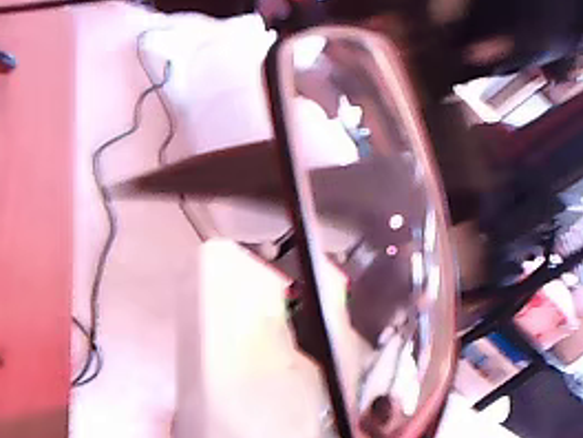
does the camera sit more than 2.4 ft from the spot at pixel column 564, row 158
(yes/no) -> no
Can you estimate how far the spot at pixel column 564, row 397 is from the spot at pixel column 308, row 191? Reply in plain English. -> The real-world distance between the spot at pixel column 308, row 191 and the spot at pixel column 564, row 397 is approximately 6.9 ft.
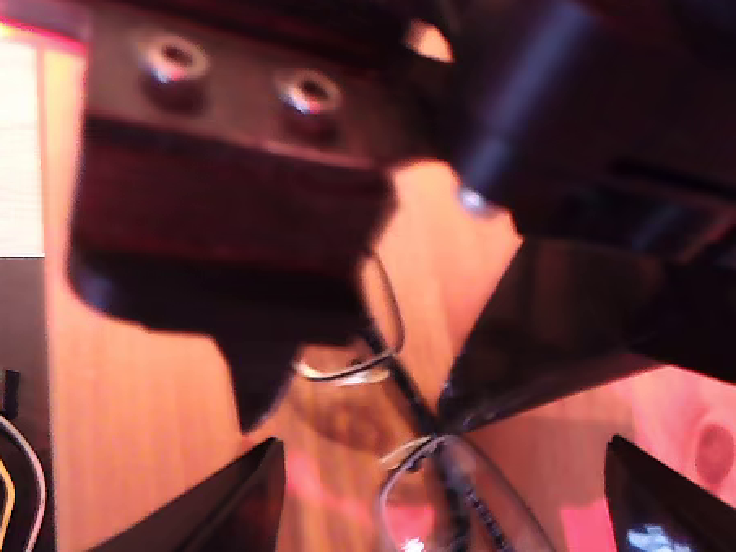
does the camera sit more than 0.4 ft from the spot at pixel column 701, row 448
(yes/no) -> yes
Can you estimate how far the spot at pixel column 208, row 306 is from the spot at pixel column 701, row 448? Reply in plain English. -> The real-world distance between the spot at pixel column 701, row 448 and the spot at pixel column 208, row 306 is approximately 0.5 ft.
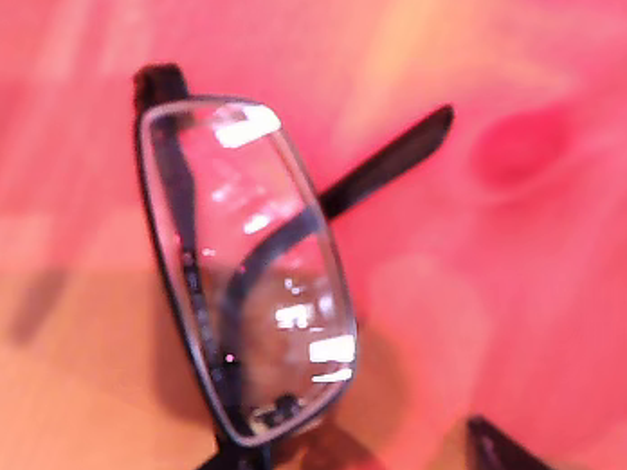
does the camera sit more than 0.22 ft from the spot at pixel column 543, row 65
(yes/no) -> yes
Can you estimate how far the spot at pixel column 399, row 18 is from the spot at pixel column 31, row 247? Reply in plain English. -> The real-world distance between the spot at pixel column 31, row 247 and the spot at pixel column 399, row 18 is approximately 0.2 ft.
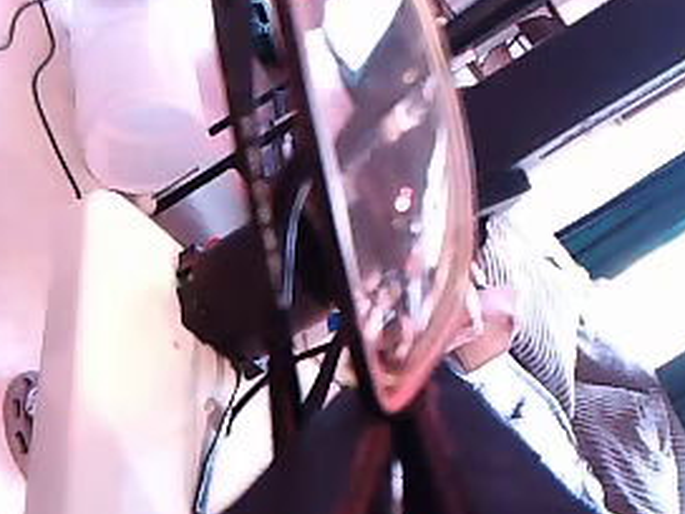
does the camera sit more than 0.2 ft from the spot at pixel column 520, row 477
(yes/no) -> yes
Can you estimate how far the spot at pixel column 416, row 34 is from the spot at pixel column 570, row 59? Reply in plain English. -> The real-world distance between the spot at pixel column 570, row 59 and the spot at pixel column 416, row 34 is approximately 1.3 ft.
